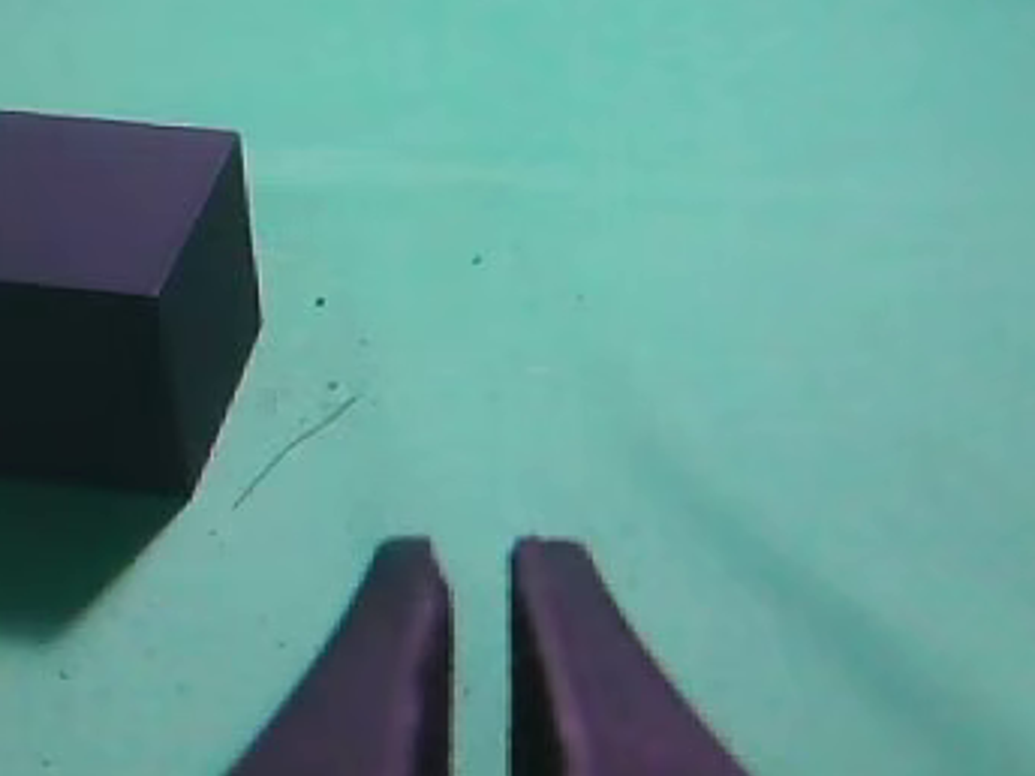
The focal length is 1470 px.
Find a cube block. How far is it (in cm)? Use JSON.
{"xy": [67, 287], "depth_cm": 26.2}
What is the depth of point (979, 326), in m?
0.33
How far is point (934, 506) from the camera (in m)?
0.29
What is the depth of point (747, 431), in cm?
30.7
